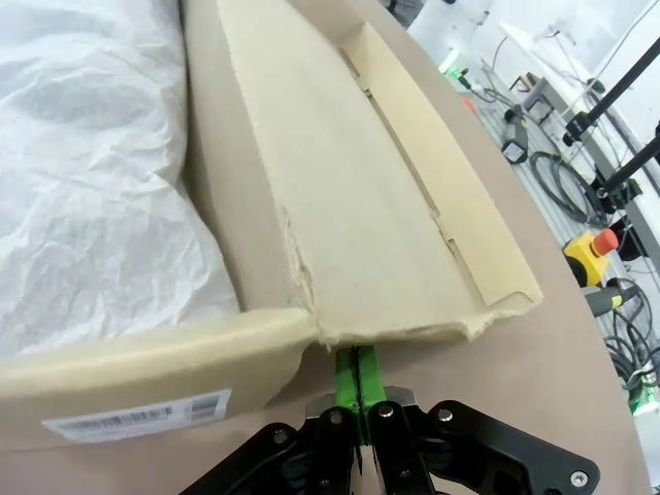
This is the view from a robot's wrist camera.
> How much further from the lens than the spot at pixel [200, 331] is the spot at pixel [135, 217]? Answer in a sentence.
Along the optical axis, the spot at pixel [135, 217] is offset behind the spot at pixel [200, 331] by 3.8 cm.
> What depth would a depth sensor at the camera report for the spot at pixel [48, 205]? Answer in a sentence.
The range from the camera to the spot at pixel [48, 205] is 8.7 cm.
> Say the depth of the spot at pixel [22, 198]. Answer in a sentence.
The distance between the lens and the spot at pixel [22, 198] is 8.2 cm.
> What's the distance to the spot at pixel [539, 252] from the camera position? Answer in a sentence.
The spot at pixel [539, 252] has a depth from the camera of 32.4 cm.
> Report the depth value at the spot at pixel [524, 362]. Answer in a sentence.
The range from the camera to the spot at pixel [524, 362] is 25.0 cm.
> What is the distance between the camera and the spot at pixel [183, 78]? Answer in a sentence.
From the lens, the spot at pixel [183, 78] is about 17.6 cm away.
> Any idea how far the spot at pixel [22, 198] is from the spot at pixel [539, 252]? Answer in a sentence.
Between the spot at pixel [22, 198] and the spot at pixel [539, 252], the distance is 37.8 cm.
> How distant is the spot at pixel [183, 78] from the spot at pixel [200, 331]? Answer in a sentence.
The 3D distance between the spot at pixel [200, 331] and the spot at pixel [183, 78] comes to 16.2 cm.
